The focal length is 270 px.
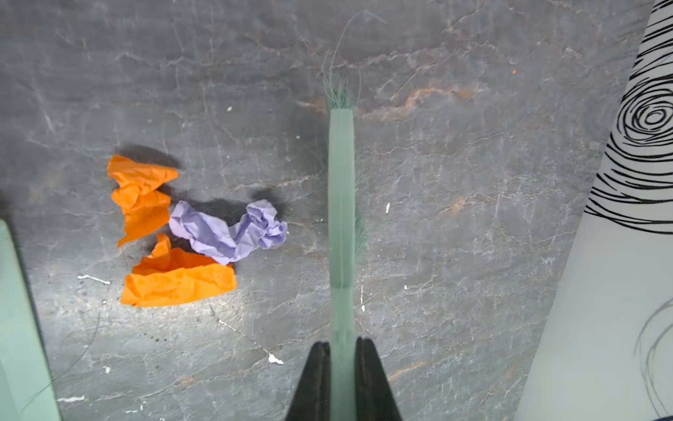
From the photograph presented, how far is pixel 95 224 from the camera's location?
157 millimetres

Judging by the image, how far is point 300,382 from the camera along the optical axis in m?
0.075

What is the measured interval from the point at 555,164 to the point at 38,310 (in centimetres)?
48.0

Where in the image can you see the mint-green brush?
(341,194)

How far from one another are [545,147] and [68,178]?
0.426 m

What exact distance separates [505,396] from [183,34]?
54.2 cm

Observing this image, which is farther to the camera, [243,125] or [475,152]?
[475,152]

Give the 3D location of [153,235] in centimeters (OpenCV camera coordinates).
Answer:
(-11.4, 1.4, 17.0)

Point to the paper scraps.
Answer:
[197,244]

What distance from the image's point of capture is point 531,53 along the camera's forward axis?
267mm

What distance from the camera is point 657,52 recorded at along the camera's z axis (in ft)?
1.247

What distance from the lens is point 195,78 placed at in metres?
0.159

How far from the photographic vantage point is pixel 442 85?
0.232 meters

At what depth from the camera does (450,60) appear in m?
0.229

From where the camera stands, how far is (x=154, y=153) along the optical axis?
0.526ft

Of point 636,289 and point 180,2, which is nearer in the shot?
point 180,2

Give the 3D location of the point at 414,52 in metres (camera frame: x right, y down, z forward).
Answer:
(0.063, -0.120, 0.213)

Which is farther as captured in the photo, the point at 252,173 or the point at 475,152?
the point at 475,152

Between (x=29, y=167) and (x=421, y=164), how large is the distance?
25.6 centimetres
